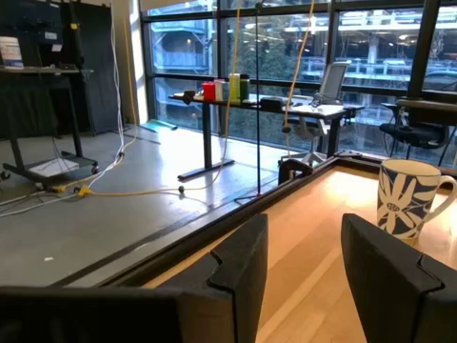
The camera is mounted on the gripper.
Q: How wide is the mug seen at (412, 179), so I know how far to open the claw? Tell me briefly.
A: The mug seen at (412, 179) has a width of 4.4 inches.
